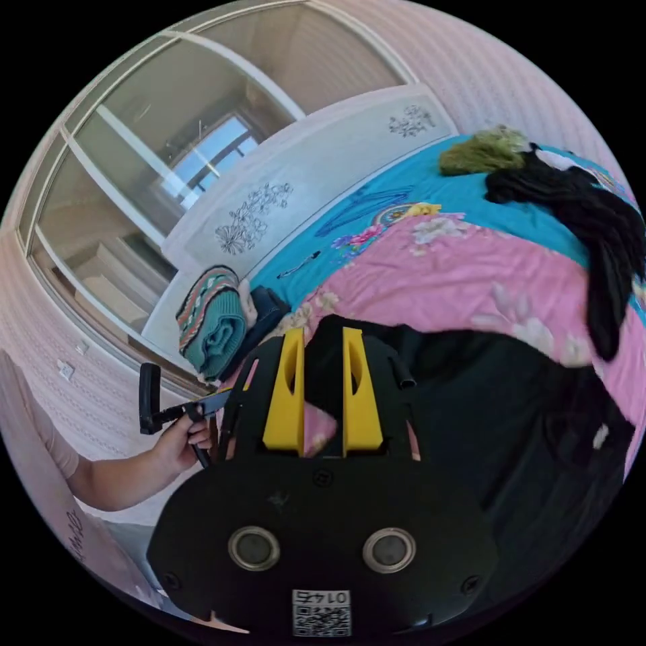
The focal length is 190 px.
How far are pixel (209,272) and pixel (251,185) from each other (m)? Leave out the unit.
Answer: 0.467
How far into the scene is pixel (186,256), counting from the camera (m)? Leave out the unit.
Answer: 0.711
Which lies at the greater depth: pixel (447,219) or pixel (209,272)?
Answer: pixel (209,272)
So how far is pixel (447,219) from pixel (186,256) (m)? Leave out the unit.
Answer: 1.007
